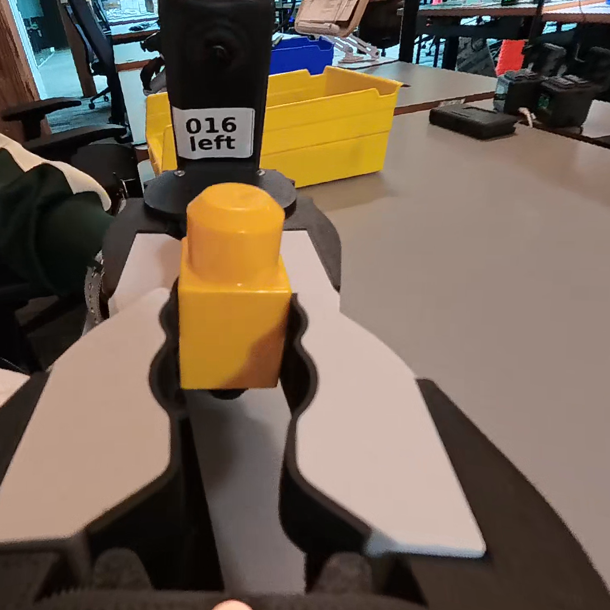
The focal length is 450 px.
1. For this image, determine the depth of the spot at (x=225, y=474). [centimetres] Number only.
23.9
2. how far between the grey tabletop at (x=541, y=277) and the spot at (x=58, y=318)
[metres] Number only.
1.496
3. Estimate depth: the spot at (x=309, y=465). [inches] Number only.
3.0
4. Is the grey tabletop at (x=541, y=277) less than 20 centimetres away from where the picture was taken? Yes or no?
No.
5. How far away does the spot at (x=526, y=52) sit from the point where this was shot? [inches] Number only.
88.7
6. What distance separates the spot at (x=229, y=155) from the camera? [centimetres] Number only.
22.9
